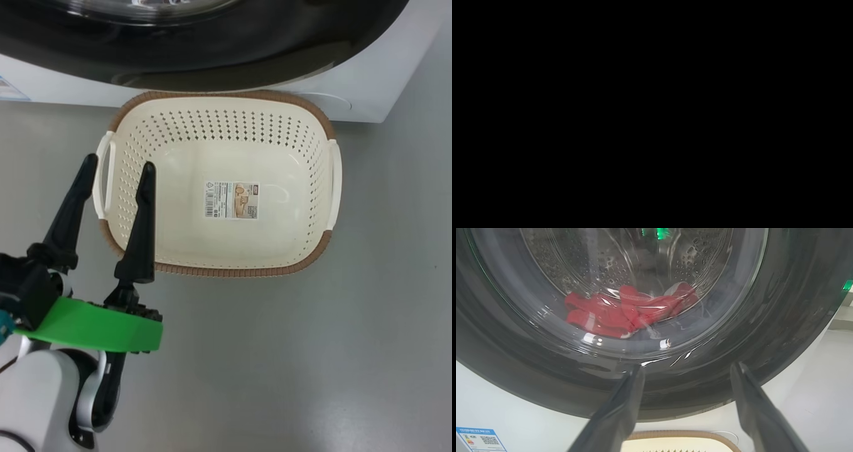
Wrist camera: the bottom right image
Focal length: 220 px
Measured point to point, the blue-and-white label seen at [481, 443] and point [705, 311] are 47.1 cm apart.
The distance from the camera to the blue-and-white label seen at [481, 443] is 44.4 cm.
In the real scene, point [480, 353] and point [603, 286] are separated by 17.7 cm, point to point.
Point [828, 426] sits 61.0 cm from the camera.
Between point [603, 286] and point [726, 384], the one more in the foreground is point [726, 384].
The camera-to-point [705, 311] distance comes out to 32.4 cm.
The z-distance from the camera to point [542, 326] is 31.4 cm.
